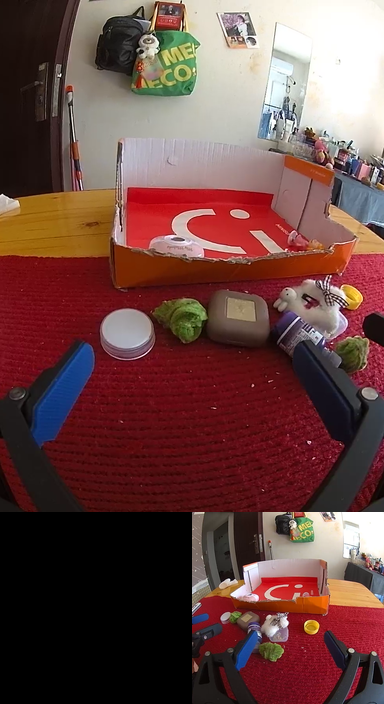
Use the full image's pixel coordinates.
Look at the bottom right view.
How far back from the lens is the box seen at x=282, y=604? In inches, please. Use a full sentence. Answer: The distance from the camera to the box seen at x=282, y=604 is 7.8 in.
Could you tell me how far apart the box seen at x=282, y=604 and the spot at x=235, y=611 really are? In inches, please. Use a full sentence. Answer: From the box seen at x=282, y=604 to the spot at x=235, y=611 it is 6.3 in.
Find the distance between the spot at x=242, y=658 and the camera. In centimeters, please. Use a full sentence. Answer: Measured from the camera, the spot at x=242, y=658 is 6.7 cm away.
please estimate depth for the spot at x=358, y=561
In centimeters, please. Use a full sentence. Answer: The spot at x=358, y=561 is at a depth of 87.9 cm.
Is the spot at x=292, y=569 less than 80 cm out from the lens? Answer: Yes
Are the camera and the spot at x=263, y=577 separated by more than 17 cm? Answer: Yes
